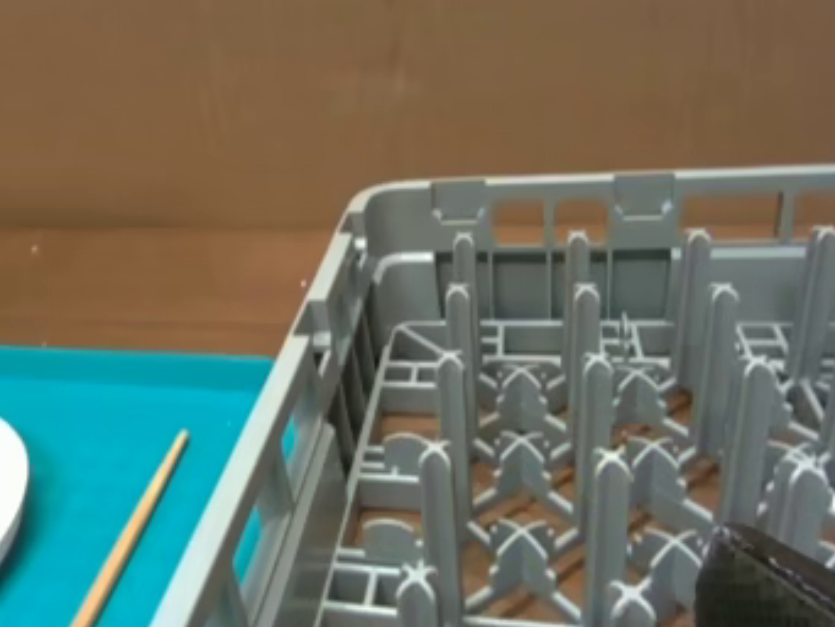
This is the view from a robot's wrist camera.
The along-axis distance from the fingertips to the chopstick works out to sixteen centimetres.
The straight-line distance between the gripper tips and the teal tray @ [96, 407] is thirty-eight centimetres.
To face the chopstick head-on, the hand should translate nine centimetres left and eighteen centimetres down.
